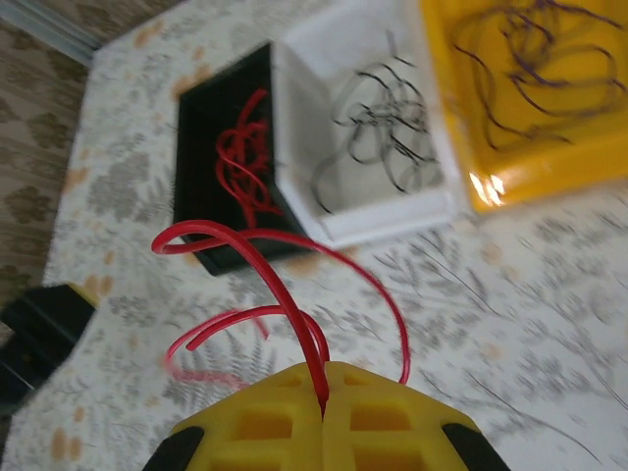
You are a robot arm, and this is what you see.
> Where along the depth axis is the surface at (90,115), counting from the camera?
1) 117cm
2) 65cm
2)
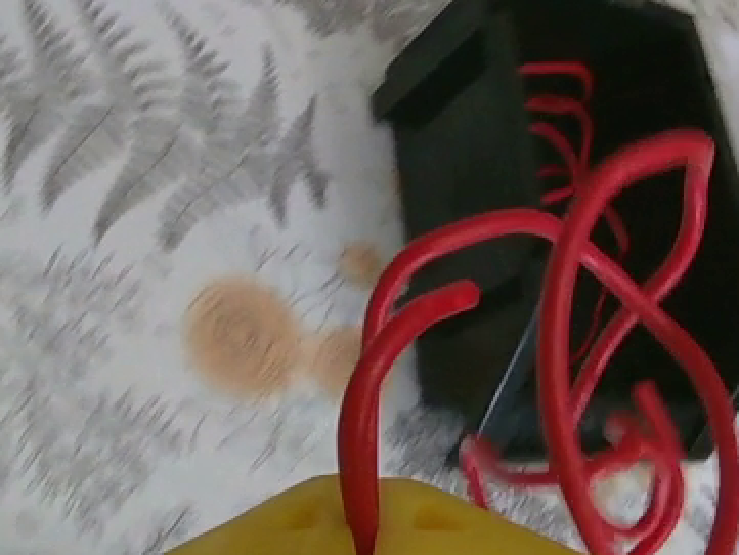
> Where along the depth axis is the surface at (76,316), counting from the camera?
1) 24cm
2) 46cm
1)
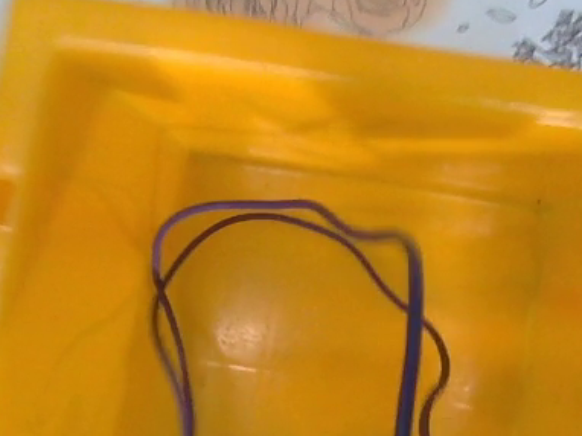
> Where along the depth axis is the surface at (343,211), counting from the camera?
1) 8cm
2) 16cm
2)
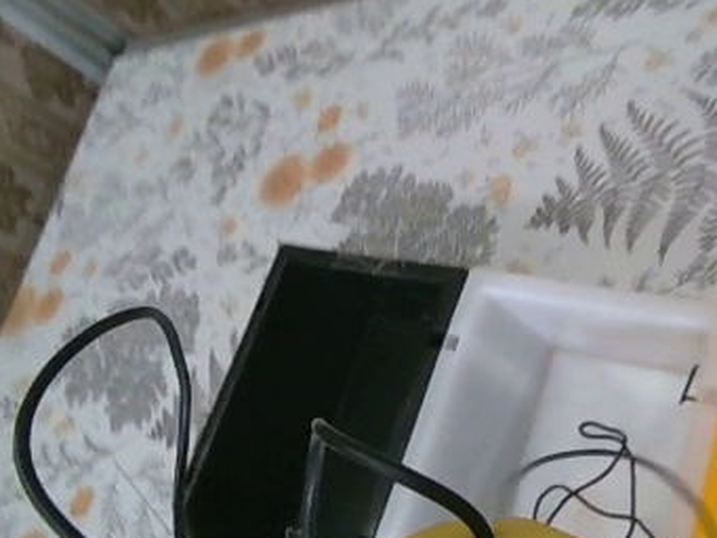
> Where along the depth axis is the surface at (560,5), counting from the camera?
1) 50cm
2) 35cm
1)
